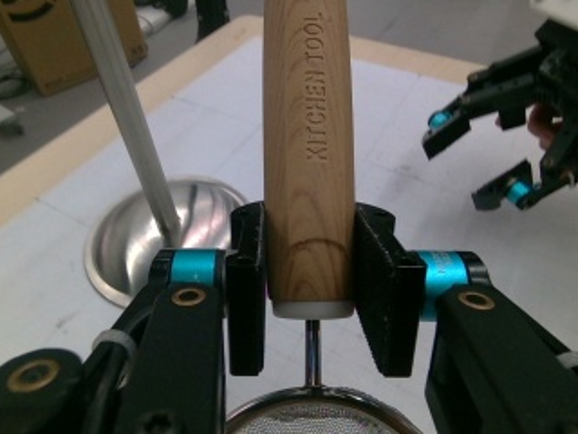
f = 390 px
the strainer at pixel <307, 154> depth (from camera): 0.09 meters.
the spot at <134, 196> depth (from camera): 0.36 meters.
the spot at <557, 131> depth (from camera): 0.31 meters.
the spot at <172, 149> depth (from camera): 0.42 meters.
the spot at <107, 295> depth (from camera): 0.29 meters.
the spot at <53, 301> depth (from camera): 0.29 meters.
